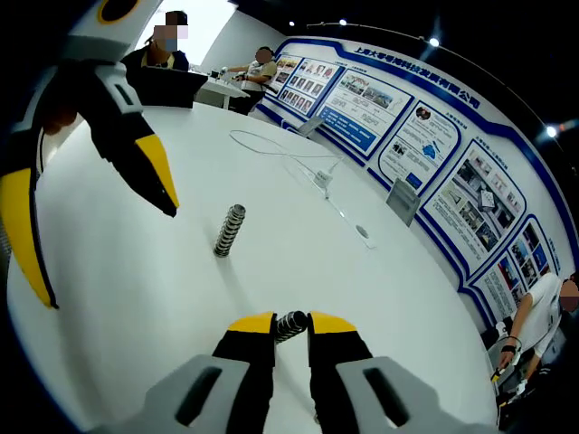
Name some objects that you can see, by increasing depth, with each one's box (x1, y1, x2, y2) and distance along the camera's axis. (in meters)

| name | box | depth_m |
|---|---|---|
| white power adapter | [314, 169, 333, 190] | 0.468 |
| information poster | [378, 101, 460, 194] | 1.564 |
| information poster | [318, 70, 413, 156] | 2.089 |
| information poster | [278, 58, 339, 115] | 2.654 |
| information poster | [267, 55, 302, 94] | 2.986 |

